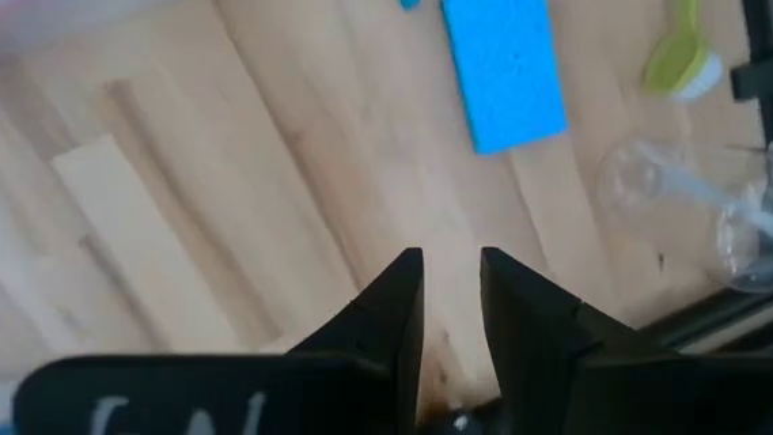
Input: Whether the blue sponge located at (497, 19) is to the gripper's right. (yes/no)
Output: Yes
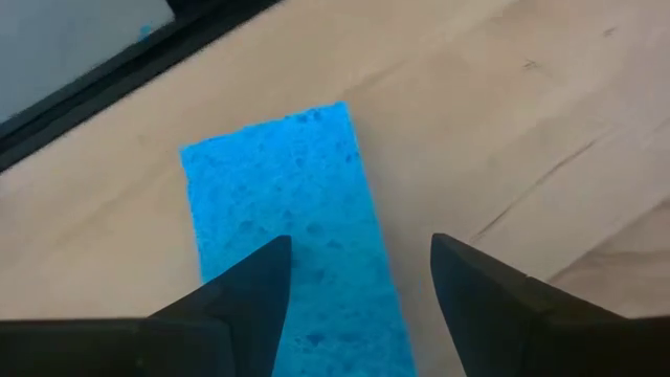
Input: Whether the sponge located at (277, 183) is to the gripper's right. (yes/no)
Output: No
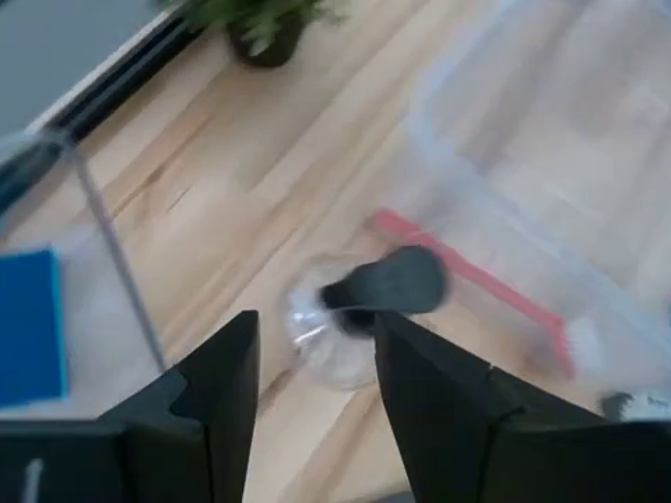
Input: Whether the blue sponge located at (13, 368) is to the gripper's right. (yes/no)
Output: No
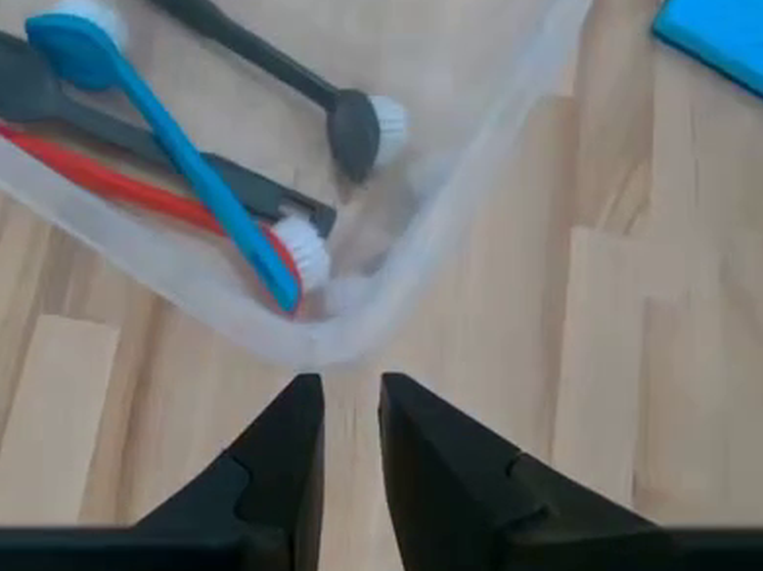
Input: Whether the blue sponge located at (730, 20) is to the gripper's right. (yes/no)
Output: Yes
